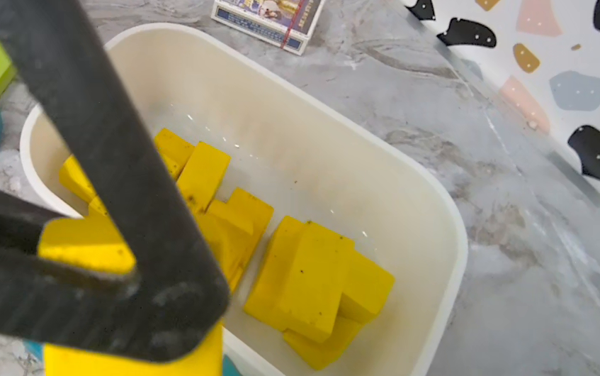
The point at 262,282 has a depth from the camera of 282 millimetres.
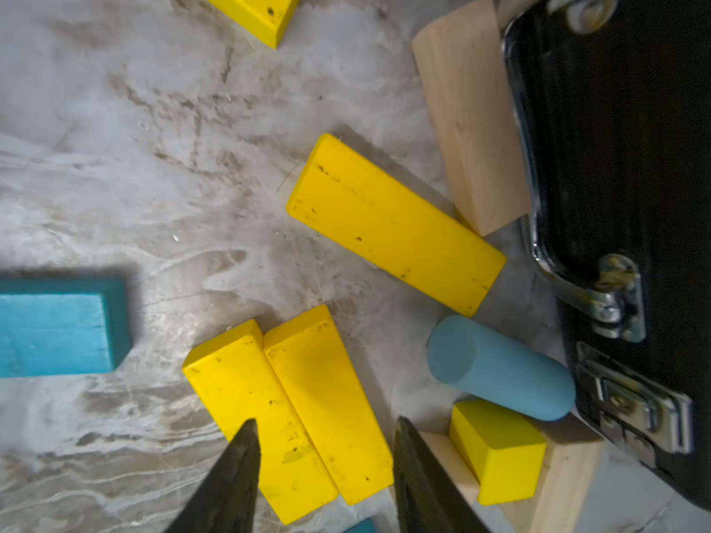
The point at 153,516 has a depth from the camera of 134 millimetres.
